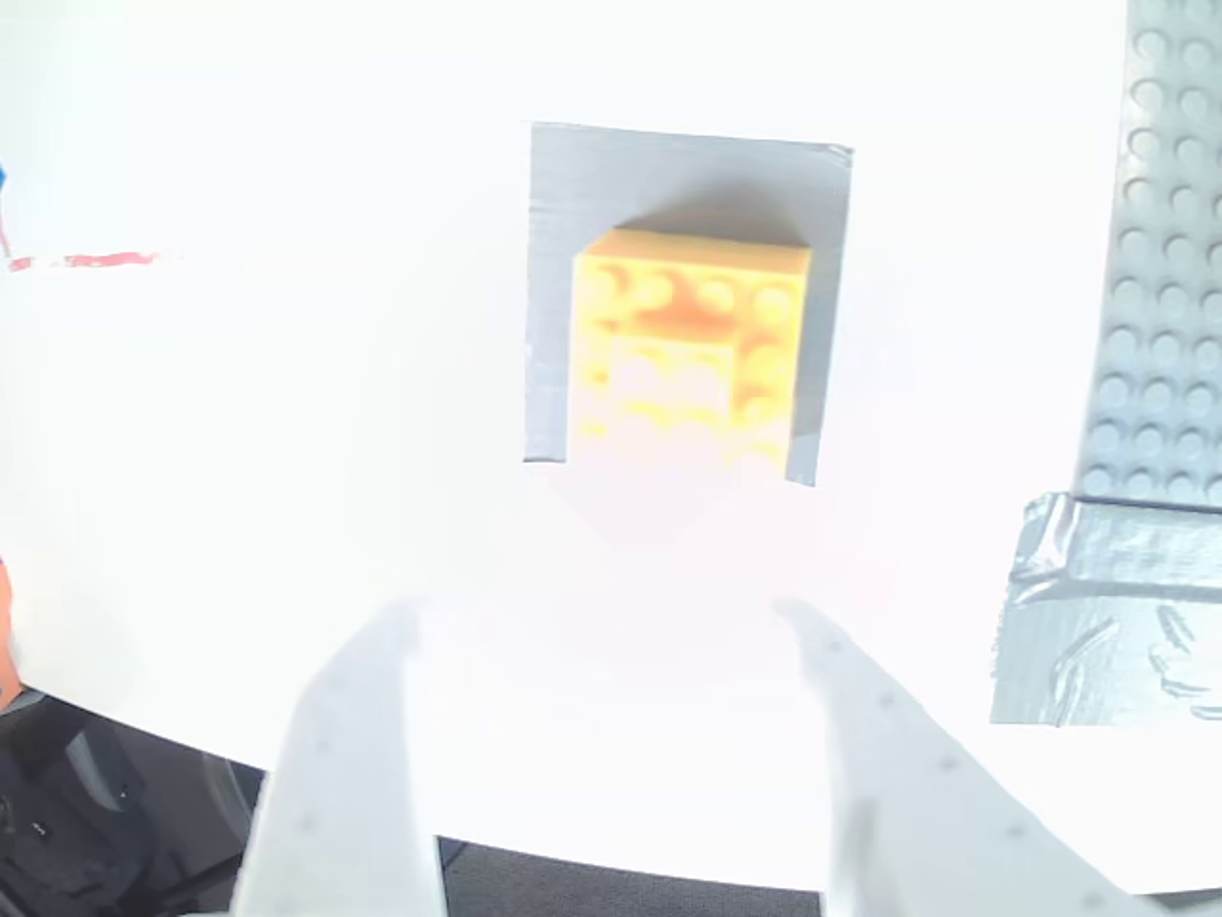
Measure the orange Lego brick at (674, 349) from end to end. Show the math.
Real span ~ 3.2 cm
Edge pixels: (574, 343), (797, 357)
Span in the image = sqrt((797 - 574)**2 + (357 - 343)**2) = 223 px
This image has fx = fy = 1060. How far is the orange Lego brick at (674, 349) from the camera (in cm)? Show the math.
Distance = focal length * real span / span in the image = 1060 * 3.2 / 223 = 15.2 cm
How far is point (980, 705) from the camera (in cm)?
18.2
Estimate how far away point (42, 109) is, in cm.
17.5
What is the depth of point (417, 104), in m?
0.161
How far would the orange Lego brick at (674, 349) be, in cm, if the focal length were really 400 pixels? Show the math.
Distance = focal length * real span / span in the image = 400 * 3.2 / 223 = 5.7 cm
